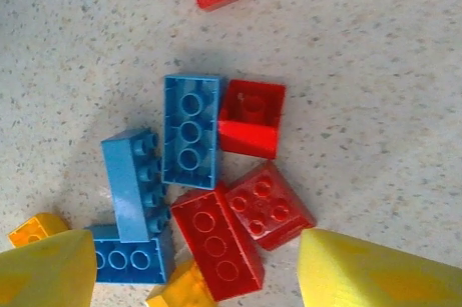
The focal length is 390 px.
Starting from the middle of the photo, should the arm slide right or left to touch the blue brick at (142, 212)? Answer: Left
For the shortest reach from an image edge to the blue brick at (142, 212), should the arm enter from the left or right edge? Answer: Left
